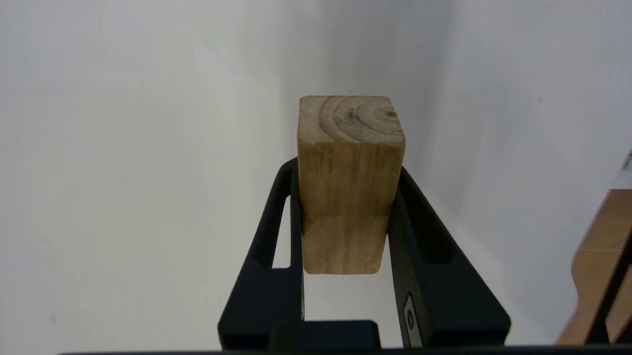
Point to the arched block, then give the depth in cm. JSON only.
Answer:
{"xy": [349, 182], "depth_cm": 9.4}

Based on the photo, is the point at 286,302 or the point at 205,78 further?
the point at 205,78

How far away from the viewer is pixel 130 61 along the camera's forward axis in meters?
0.166

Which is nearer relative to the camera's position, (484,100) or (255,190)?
(484,100)

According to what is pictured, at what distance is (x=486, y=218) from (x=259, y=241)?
0.182 m

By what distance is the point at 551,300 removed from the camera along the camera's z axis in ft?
0.831

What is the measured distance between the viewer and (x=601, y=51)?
0.162 m

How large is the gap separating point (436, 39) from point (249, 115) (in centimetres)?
10.7

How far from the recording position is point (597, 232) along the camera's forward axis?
0.718ft

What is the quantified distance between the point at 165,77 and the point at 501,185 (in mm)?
209

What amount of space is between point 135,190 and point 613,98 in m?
0.287

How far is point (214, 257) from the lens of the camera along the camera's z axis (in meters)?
0.234

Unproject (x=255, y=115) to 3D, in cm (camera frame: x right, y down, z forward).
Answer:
(-3.7, -3.8, 18.0)

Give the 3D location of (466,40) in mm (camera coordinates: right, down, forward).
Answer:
(73, -72, 160)

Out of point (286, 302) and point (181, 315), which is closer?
point (286, 302)

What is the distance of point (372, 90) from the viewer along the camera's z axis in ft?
0.566

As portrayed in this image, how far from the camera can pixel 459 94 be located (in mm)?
173

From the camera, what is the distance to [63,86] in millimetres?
173
